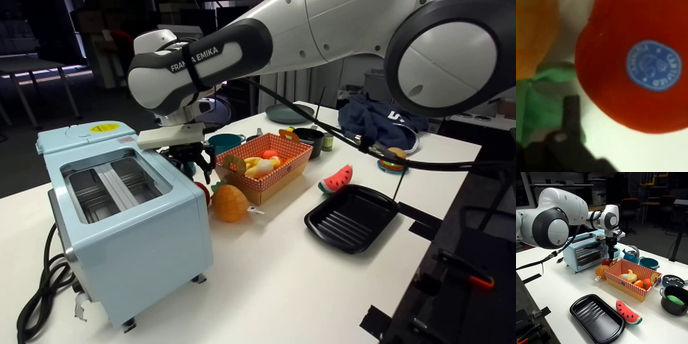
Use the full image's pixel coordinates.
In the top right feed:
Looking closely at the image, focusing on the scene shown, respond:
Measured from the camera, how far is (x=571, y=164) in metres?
0.103

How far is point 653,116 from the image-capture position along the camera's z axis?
0.168m

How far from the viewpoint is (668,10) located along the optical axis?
6.09 inches

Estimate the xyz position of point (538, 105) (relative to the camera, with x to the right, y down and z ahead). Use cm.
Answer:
(-3.5, 1.1, 19.5)

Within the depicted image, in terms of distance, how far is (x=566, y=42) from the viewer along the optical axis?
22.5cm

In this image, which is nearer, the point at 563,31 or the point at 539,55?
the point at 539,55

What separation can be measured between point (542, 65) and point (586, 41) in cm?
3.6

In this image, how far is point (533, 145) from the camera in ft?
0.414

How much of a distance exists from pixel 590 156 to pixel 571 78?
10.7 centimetres

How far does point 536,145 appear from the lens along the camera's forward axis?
12.7 centimetres

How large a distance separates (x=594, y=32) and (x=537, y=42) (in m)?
0.028

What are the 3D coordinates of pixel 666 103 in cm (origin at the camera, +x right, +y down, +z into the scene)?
(2.9, 0.8, 16.4)

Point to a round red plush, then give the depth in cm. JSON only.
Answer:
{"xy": [658, 54], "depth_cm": 15.9}

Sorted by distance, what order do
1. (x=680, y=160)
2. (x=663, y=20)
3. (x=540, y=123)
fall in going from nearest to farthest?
(x=663, y=20) < (x=540, y=123) < (x=680, y=160)

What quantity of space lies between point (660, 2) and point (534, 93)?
82 mm

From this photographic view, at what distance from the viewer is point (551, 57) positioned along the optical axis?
22.7 cm

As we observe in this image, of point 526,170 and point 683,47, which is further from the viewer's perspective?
point 683,47

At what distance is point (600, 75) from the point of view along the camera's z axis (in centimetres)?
17.0
